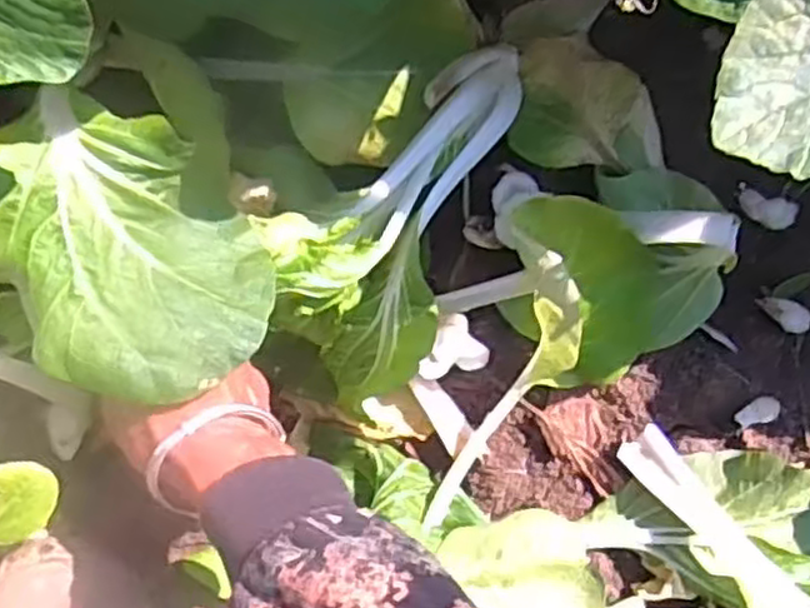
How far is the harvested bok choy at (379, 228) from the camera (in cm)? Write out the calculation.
Opposite edges: (515, 46), (349, 403)
True size ≈ 19.5 cm
Apparent size = √((515 - 349)² + (403 - 46)²) = 394 px
Focal length ≈ 870 px
Depth = focal length × true size / apparent size = 870 × 19.5 / 394 = 43.1 cm
